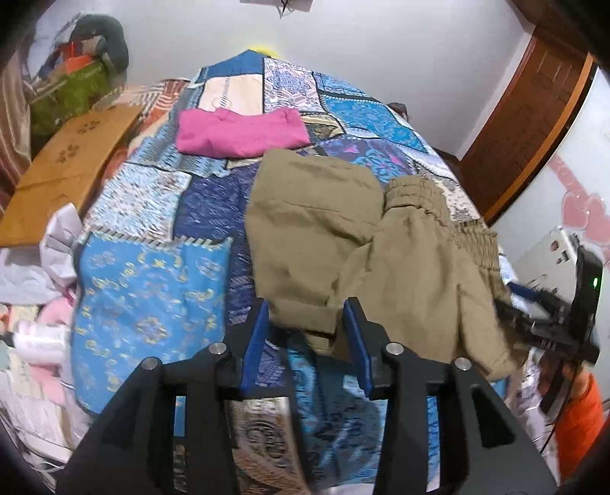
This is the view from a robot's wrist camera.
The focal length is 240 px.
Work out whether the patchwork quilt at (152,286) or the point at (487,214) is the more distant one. The point at (487,214).
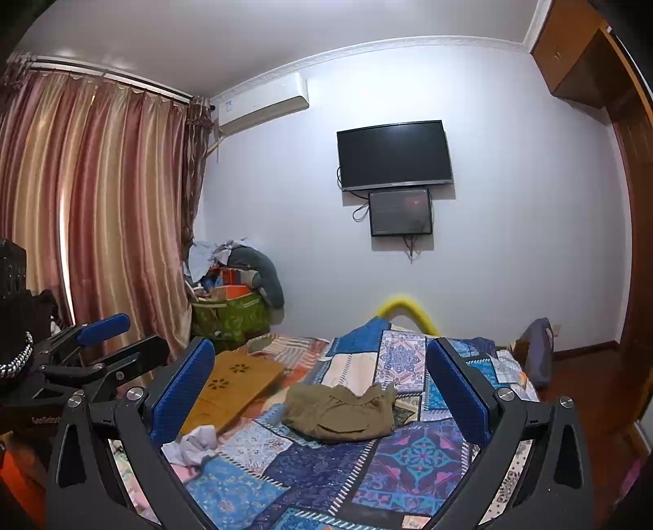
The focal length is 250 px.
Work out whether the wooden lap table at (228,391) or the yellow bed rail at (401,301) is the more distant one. The yellow bed rail.
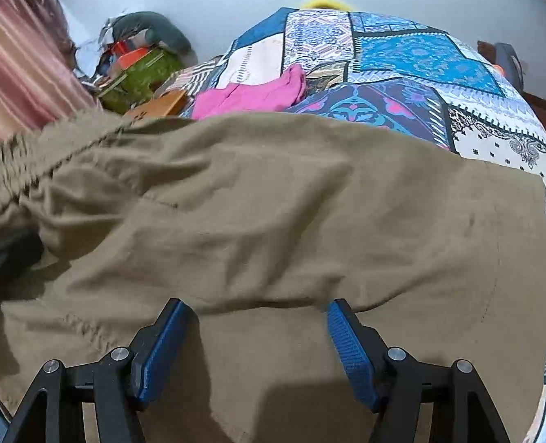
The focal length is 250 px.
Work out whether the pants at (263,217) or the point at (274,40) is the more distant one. The point at (274,40).
